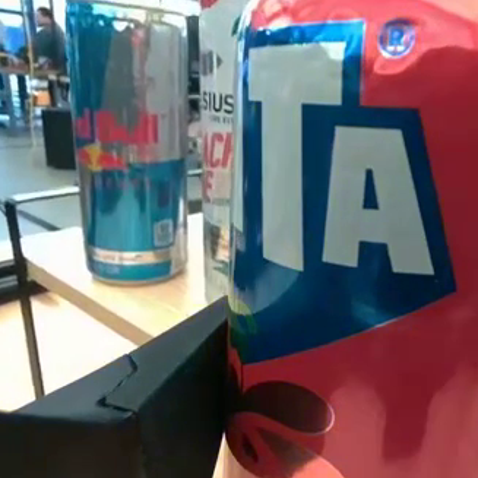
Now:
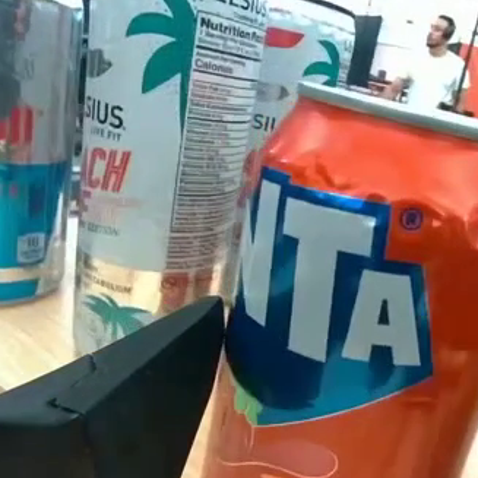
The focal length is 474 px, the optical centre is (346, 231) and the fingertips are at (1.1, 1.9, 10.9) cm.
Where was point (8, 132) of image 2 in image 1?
[140, 135]
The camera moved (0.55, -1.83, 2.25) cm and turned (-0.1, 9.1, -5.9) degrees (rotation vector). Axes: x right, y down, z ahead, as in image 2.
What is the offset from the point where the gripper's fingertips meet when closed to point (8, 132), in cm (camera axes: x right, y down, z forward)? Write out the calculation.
In image 1: (140, 135)
Lens distortion: too large to triangulate
Depth by eye ≈ 18.1 cm
Right of the camera ≈ -13.1 cm
Down from the camera ≈ -3.8 cm
From the fingertips = (right, down, depth) − fingertips = (-13.1, -3.8, 18.1) − (1.1, 1.9, 10.9) = (-14.2, -5.7, 7.2) cm
Would closing now pinch that exact spot? no
